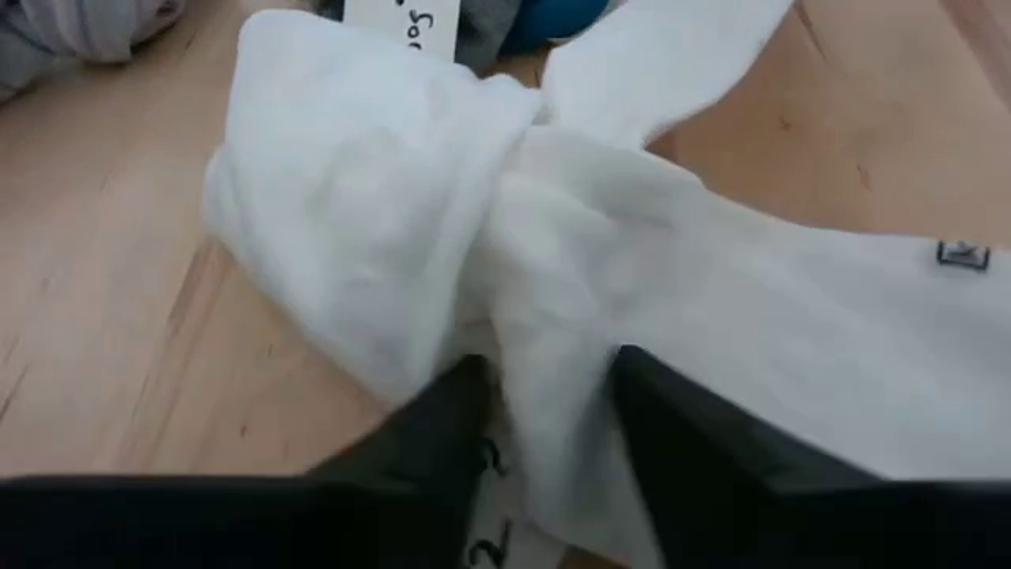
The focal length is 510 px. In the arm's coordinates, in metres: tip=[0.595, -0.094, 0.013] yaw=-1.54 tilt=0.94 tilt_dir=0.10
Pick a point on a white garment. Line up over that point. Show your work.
White garment: pixel (447, 207)
Spot straight below the gripper: (557, 378)
Error right in the image ≈ -0.018 m
Error up in the image ≈ 0.021 m
Image right, in the arm's axes = (cos(yaw), sin(yaw)) = (cos(-1.54), sin(-1.54)) = (0.031, -1.000)
Image up, in the arm's axes = (-sin(yaw), cos(yaw)) = (1.000, 0.031)
Move = error right * image right + error up * image up = -0.018 * (0.031, -1.000) + 0.021 * (1.000, 0.031) = (0.020, 0.019) m
New position = tip + move = (0.595, -0.094) + (0.020, 0.019) = (0.615, -0.075) m
Length of the move = sqrt(0.020^2 + 0.019^2) = 0.028 m
Lined up to begin with (within 0.02 m)? 0.028 >= 0.02, so no
